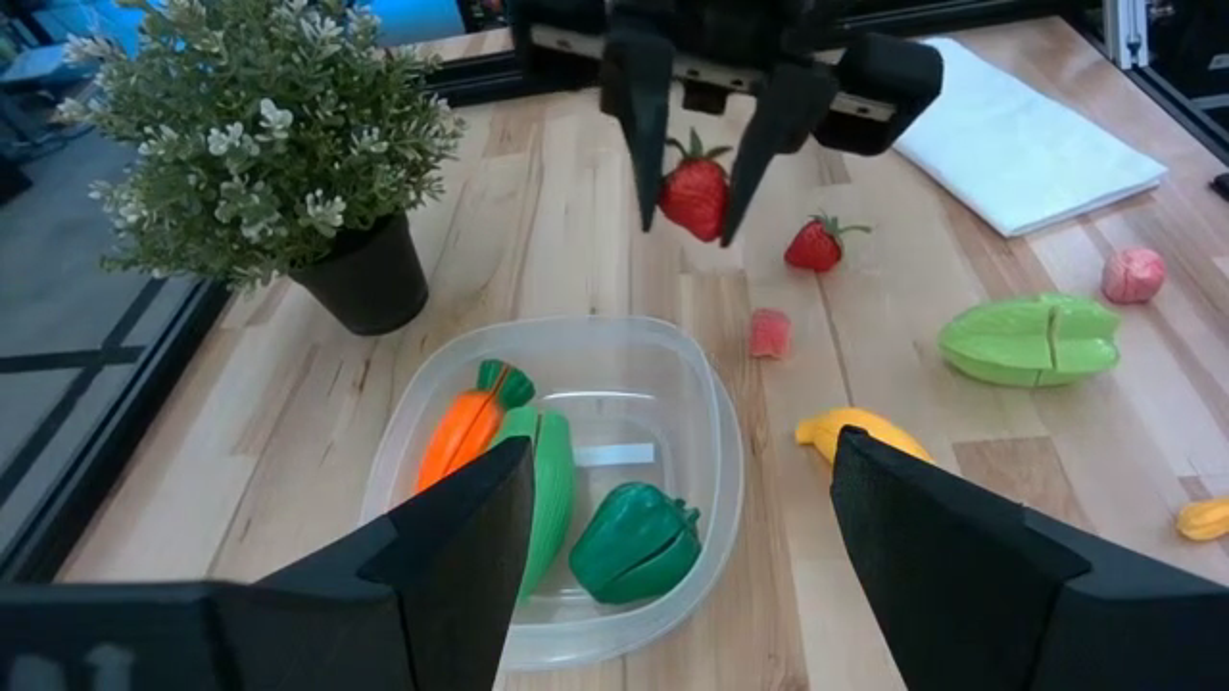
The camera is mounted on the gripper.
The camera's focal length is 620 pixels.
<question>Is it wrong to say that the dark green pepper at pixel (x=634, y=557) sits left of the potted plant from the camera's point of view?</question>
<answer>yes</answer>
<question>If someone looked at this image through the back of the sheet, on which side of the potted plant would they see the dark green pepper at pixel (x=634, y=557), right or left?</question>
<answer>left</answer>
